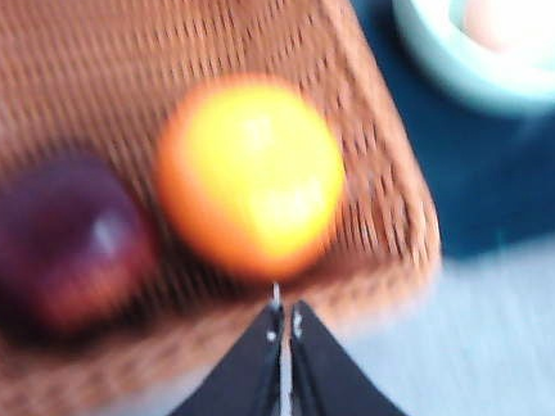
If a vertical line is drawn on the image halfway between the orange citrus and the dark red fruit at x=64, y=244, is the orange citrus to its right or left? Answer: Right.
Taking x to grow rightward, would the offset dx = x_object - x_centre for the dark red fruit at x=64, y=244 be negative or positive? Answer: Negative.
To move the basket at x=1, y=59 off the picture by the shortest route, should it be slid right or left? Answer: Left.
